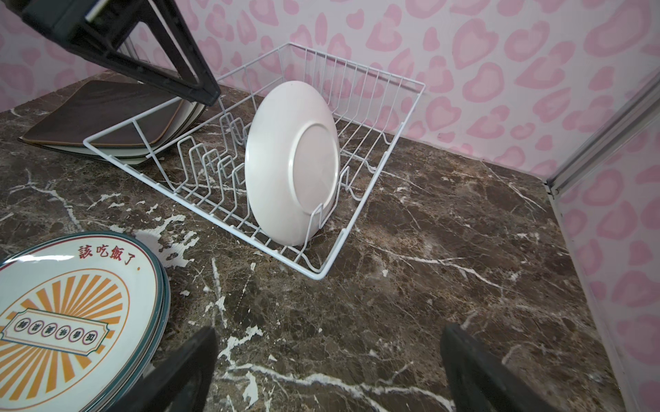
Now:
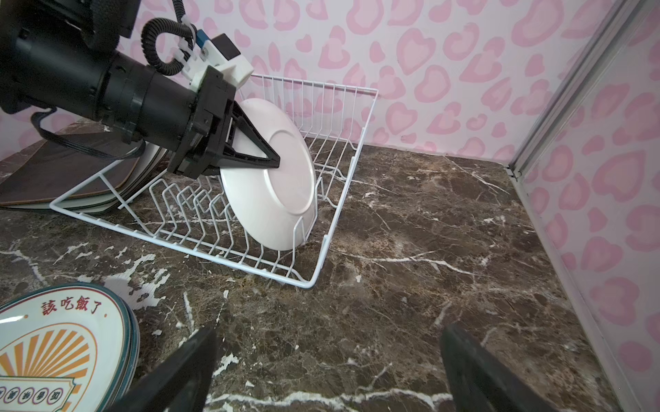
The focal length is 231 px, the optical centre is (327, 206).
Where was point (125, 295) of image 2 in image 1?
[156, 251]
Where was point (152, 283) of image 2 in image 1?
[182, 244]
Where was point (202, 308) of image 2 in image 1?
[230, 276]
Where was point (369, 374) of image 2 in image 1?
[390, 368]
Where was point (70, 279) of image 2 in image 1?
[103, 227]
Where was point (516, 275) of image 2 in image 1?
[545, 295]
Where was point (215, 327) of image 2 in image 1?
[240, 297]
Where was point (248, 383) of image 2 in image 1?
[271, 357]
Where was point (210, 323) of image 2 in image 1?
[237, 292]
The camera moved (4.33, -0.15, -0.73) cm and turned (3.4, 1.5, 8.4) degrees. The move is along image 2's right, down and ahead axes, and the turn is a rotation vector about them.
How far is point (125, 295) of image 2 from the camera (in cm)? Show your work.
Match in image 1: (156, 251)
Lens distortion: small
With the camera's turn undone = (156, 251) rotated by (-3.4, -1.5, -8.4) degrees = (153, 292)
Parallax in x = 153 - 125 = 28 px
Pixels from centre = 153 - 327 = -174 px
Depth = (focal length × move right - pixels from centre × move ahead) / parallax = (231 × 4.33 - (-174) × (-0.73)) / 28 = (1000.23 - 127.02) / 28 = 873.21 / 28 = 31.2 cm
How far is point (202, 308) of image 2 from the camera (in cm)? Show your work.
Match in image 1: (230, 276)
Lens distortion: small
With the camera's turn undone = (230, 276) rotated by (-3.4, -1.5, -8.4) degrees = (233, 307)
Parallax in x = 233 - 202 = 31 px
Pixels from centre = 233 - 327 = -94 px
Depth = (focal length × move right - pixels from centre × move ahead) / parallax = (231 × 4.33 - (-94) × (-0.73)) / 31 = (1000.23 - 68.62) / 31 = 931.61 / 31 = 30.1 cm
